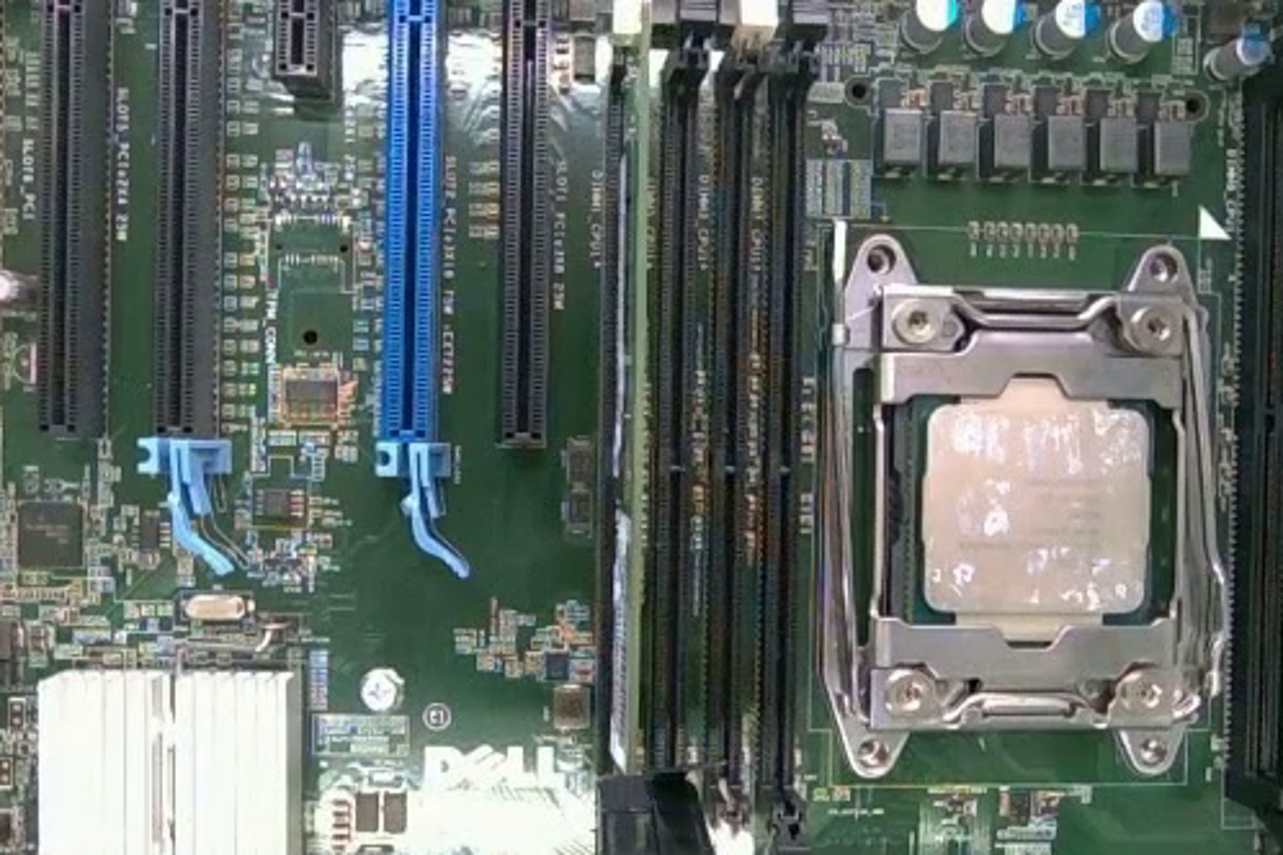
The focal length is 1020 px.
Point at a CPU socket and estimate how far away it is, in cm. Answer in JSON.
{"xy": [1026, 565], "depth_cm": 18.9}
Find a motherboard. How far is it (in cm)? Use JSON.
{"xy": [436, 346], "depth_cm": 18.9}
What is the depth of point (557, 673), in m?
0.192
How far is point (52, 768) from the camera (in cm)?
17.7
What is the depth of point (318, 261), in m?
0.189
